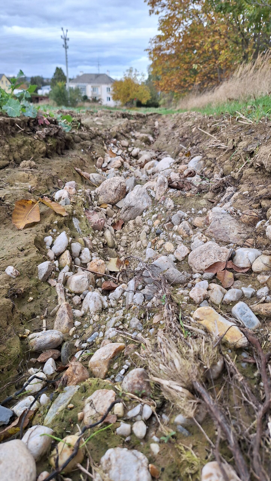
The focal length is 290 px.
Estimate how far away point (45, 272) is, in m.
0.669
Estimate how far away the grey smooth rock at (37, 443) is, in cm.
36.7
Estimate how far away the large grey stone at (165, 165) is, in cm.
125.5
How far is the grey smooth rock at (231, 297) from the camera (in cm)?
52.5
